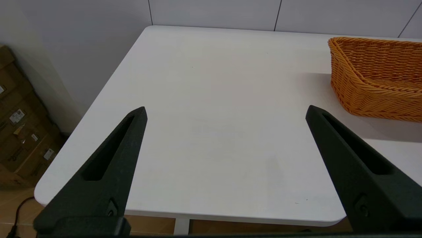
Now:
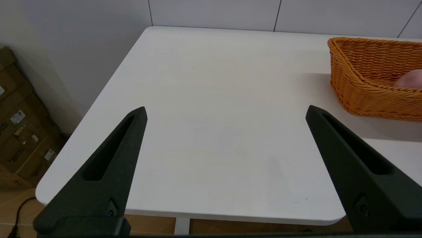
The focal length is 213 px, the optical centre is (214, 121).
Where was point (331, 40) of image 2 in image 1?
[332, 40]
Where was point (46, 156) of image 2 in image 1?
[45, 156]
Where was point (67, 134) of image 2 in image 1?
[66, 133]
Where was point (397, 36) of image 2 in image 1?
[398, 36]
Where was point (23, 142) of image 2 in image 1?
[23, 142]
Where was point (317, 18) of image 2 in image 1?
[318, 18]
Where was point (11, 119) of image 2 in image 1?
[10, 118]
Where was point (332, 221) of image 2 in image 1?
[332, 222]
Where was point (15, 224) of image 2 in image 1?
[14, 224]
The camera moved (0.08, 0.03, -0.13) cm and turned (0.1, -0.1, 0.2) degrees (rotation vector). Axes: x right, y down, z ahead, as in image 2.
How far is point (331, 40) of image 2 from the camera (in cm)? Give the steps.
In image 1: (332, 40)
Lens distortion: small
Without the rotation = (332, 40) rotated by (-0.1, 0.1, -0.2) degrees = (332, 40)
Disparity in x = 332 - 331 = 1 px, too small to triangulate
Depth by eye ≈ 44.9 cm
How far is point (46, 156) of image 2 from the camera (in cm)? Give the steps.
In image 1: (45, 156)
Lens distortion: small
Without the rotation = (45, 156) rotated by (-0.1, 0.1, -0.2) degrees = (46, 157)
Disparity in y = 157 - 156 = 1 px, too small to triangulate
Depth by eye ≈ 108.9 cm
